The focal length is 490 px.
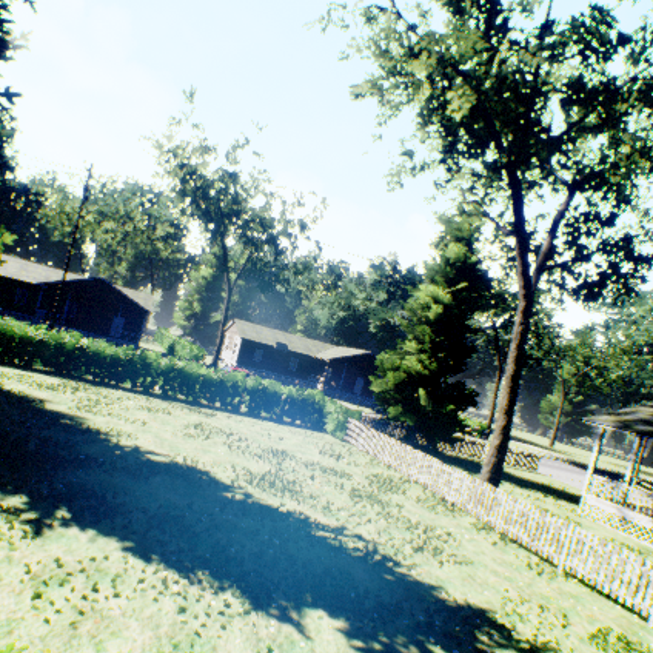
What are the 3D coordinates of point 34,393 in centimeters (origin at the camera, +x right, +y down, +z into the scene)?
(-1156, 269, 1820)

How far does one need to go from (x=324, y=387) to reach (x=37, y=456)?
50239mm

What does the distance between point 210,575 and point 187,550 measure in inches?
35.3

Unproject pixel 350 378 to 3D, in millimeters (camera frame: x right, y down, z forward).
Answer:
(2925, 7361, 67797)

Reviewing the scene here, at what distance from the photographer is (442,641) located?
26.9 ft

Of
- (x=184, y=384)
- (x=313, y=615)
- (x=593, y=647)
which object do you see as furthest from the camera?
(x=184, y=384)

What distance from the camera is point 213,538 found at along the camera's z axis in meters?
9.61

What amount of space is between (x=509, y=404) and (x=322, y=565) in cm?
1215

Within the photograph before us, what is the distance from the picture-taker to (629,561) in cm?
1265

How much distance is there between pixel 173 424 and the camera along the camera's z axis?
19609 mm

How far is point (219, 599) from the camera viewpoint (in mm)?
7375

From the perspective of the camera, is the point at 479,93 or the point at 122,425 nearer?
the point at 122,425

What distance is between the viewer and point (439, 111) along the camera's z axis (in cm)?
2160

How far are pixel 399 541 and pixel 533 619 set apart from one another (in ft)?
11.5

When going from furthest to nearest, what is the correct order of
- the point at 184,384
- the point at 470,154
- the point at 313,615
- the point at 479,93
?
1. the point at 184,384
2. the point at 470,154
3. the point at 479,93
4. the point at 313,615

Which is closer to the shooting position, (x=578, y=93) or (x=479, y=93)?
(x=578, y=93)

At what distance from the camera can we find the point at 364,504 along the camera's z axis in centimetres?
1517

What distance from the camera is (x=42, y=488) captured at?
955 centimetres

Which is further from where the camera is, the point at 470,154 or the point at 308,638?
the point at 470,154

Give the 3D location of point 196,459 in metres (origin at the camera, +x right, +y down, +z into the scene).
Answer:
(-4.22, 4.32, 15.18)

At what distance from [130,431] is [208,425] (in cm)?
513

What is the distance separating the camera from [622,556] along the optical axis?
42.0ft

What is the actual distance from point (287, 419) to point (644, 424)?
18092mm
